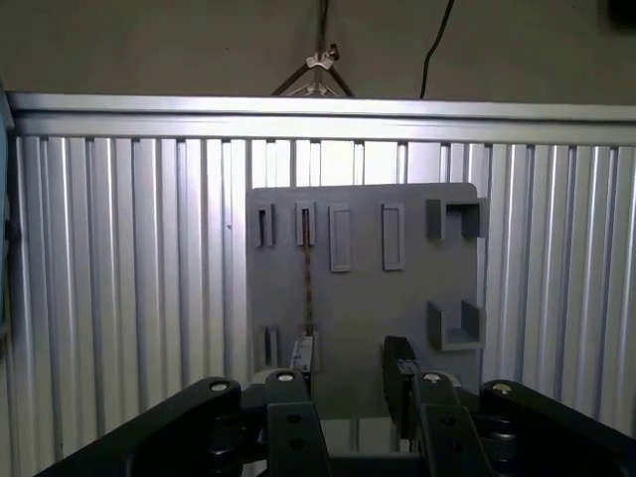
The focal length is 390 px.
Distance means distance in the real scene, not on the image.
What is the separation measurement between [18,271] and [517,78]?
121.2 centimetres

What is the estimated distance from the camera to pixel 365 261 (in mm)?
351

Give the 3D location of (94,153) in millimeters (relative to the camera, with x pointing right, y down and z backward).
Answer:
(-197, -79, -344)

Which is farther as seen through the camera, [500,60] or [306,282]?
[500,60]

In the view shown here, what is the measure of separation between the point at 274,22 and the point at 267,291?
3.113ft

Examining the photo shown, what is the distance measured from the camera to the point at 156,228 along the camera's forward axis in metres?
0.350

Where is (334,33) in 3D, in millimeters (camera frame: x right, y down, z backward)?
(43, -577, -1076)

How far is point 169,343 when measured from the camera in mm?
358

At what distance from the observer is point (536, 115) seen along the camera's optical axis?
354 millimetres

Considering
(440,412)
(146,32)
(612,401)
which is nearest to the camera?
(440,412)

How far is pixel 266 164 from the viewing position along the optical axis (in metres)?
0.349

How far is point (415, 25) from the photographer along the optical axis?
108.1 centimetres

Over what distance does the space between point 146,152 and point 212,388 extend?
29.2cm

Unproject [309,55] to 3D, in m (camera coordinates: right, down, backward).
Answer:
(-0.025, -0.507, -1.057)

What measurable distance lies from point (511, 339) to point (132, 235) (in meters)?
0.363

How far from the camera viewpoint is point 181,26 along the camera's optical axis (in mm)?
1047

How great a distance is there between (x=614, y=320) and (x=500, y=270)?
0.123 meters

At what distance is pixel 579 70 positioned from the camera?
1.096m

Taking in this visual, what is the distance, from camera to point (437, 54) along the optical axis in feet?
3.546

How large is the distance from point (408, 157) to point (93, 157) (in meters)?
0.280

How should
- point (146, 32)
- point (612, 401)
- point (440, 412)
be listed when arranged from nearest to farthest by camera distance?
point (440, 412) < point (612, 401) < point (146, 32)

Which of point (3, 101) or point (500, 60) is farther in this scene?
point (500, 60)

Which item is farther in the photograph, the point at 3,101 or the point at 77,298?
the point at 77,298
